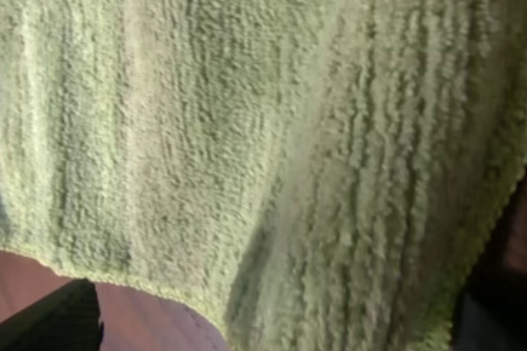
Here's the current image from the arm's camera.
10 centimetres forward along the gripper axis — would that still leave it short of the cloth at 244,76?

no

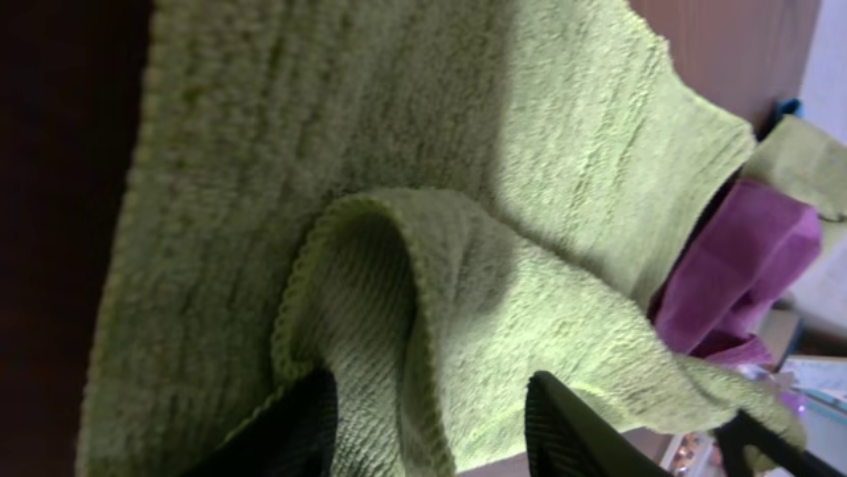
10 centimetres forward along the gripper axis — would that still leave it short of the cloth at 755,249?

yes

